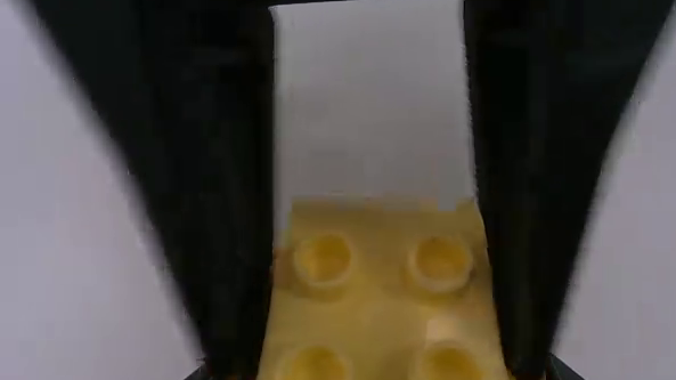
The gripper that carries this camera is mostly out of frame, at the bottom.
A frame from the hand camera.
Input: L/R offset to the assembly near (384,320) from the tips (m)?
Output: right by 0.001 m
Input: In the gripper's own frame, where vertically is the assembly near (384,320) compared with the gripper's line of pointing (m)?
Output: up by 0.032 m
